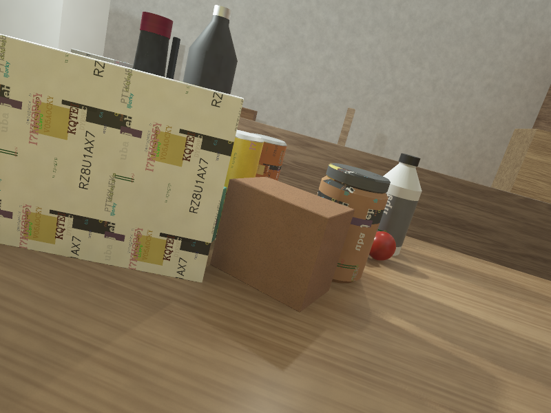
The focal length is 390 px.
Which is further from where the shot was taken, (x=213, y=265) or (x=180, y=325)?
(x=213, y=265)

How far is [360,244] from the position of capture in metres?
0.441

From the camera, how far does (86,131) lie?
0.327 metres

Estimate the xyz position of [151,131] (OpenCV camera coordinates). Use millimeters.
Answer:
(-106, -64, 330)

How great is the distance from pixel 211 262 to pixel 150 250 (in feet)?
0.246

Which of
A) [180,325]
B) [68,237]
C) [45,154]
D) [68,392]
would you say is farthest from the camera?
[68,237]

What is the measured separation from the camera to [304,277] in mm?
360

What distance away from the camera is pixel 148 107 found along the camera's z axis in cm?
32.5

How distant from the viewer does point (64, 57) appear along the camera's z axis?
31.0 cm

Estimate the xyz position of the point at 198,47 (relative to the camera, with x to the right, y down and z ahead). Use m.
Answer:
(-0.132, -0.272, 0.664)

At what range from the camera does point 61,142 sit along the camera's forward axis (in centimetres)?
32.8

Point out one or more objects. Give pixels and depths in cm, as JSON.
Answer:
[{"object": "box", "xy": [280, 239], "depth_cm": 36.9}, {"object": "ball", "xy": [383, 246], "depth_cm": 54.9}]

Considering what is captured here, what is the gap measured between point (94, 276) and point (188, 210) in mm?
98

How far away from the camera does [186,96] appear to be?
325 millimetres

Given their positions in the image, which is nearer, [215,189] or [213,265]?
[215,189]

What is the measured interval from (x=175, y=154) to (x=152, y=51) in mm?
124

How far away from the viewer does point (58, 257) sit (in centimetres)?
35.1

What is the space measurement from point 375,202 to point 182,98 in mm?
231
